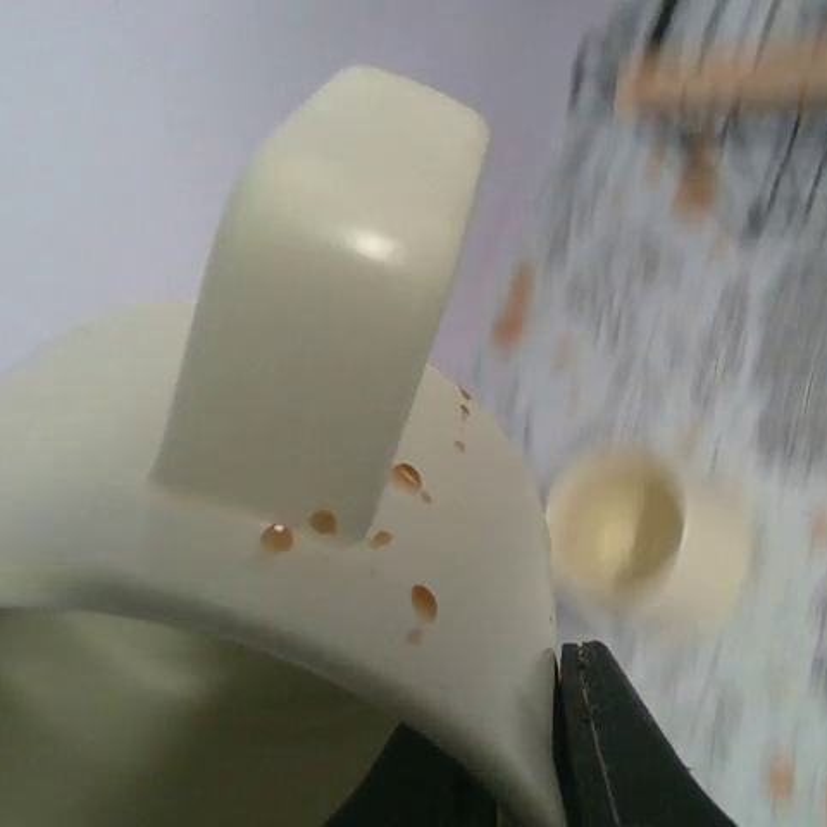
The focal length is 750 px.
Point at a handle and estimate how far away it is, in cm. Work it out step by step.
Pixel: (333, 262)
Endpoints: (210, 259), (435, 331)
Span in the image = sqrt((435 - 210)**2 + (331 - 259)**2) = 236 px
Real span ~ 2.2 cm
Depth = focal length * real span / span in the image = 750 * 2.2 / 236 = 7.0 cm
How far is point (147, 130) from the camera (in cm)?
42.7
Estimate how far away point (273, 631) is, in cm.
6.8
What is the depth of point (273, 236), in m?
0.070
